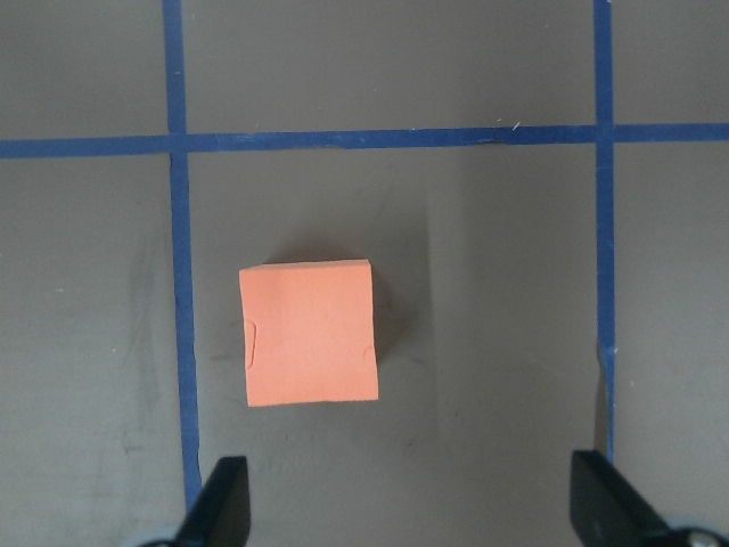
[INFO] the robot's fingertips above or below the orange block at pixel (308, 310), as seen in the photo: below
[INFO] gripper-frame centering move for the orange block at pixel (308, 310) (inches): left 1.5; up 1.4
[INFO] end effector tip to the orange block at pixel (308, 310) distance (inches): 3.8
